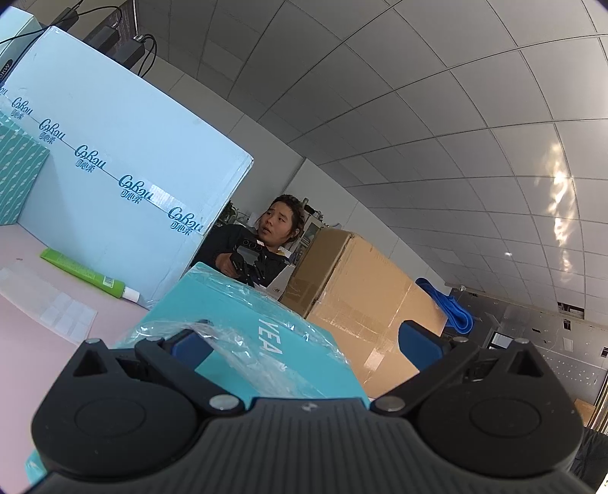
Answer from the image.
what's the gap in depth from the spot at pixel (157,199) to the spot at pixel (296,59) 1.85 m
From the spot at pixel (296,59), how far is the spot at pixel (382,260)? 2.46 m
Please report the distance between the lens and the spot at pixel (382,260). 0.52 m
